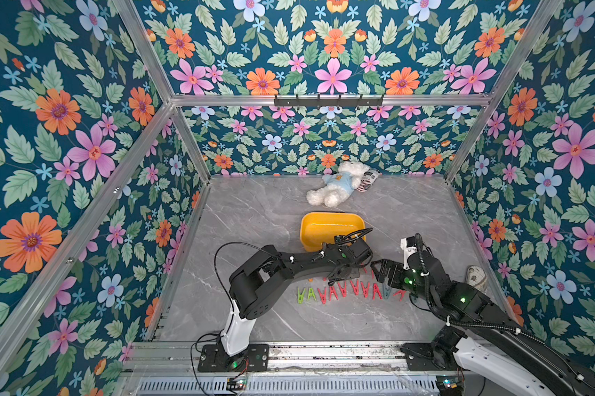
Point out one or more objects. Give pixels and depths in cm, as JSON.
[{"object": "aluminium base rail", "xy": [308, 356], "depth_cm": 76.5}, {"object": "black hook rail", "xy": [296, 101], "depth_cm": 93.7}]
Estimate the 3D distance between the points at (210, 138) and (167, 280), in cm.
59.7
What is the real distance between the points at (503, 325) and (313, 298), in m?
0.533
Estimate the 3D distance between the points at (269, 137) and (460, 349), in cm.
96.4
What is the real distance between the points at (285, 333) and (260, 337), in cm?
7.9
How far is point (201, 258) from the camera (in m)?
0.967
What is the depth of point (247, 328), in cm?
58.1
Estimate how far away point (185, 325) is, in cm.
81.8
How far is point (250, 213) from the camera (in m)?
1.094
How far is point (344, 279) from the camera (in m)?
0.817
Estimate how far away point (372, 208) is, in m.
1.118
